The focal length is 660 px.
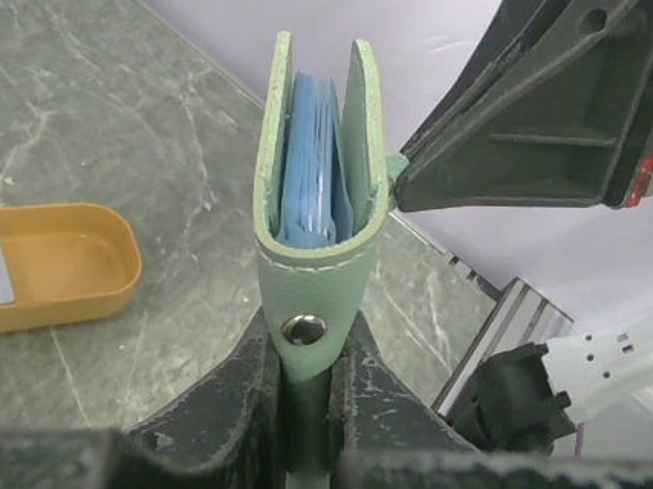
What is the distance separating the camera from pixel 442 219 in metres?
0.883

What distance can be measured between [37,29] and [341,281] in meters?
0.820

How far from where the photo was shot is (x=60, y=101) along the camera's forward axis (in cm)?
73.4

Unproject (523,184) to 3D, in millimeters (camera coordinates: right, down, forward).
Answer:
(67, -20, 221)

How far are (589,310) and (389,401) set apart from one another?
0.824 m

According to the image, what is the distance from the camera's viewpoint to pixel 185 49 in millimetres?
892

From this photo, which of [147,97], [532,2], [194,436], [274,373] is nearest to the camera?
[194,436]

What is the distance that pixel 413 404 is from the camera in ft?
0.290

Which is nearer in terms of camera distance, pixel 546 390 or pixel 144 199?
pixel 546 390

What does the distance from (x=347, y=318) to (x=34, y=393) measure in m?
0.487

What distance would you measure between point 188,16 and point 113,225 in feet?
1.500

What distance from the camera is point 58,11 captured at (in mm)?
830

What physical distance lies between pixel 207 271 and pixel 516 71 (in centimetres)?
50.3

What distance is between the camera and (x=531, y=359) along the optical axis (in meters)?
0.551

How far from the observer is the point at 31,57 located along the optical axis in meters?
0.758

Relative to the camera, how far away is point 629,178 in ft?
0.727

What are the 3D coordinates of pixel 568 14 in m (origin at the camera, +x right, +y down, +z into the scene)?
(0.075, -0.071, 0.200)

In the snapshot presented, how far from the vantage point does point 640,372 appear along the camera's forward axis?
19.98 inches

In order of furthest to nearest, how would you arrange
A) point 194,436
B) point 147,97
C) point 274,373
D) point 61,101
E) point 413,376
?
point 147,97
point 61,101
point 413,376
point 274,373
point 194,436

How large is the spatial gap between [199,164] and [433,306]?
0.317m

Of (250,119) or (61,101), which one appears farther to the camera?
(250,119)

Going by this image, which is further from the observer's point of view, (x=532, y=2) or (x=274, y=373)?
(x=532, y=2)

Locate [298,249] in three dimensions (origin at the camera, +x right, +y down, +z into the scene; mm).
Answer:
(-4, 1, 96)
